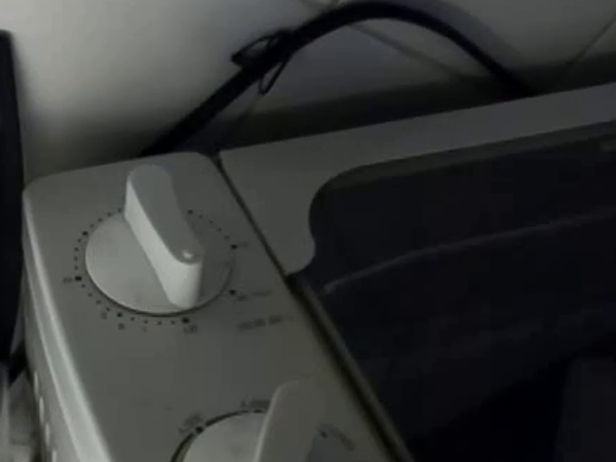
Measure the surface at 162,388 to the surface at 205,127, straight line.
=> 11.5 centimetres.
Which would the camera see as farther away: the surface at 334,416 or the surface at 429,57?
=> The surface at 429,57.
Tell me how far into the scene the surface at 162,388 sits, measured from the camera.
=> 25.8 centimetres.
i need the depth for the surface at 205,127
=> 34.5 centimetres.
The surface at 409,110 and the surface at 291,157: which is further from the camera?
=> The surface at 409,110.
